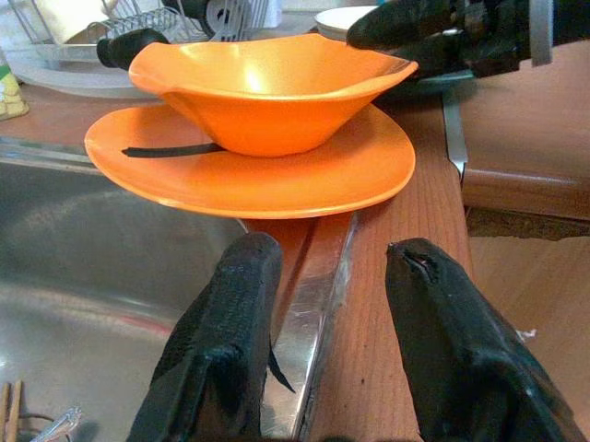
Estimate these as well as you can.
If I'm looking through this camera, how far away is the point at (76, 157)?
0.277 metres.

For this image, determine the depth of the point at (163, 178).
0.223 metres.

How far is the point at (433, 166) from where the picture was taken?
0.267 metres.

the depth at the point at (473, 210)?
0.307 metres.

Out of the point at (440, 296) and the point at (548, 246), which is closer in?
The point at (440, 296).

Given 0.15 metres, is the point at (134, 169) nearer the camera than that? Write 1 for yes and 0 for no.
0

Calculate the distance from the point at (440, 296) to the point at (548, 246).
0.317 metres.

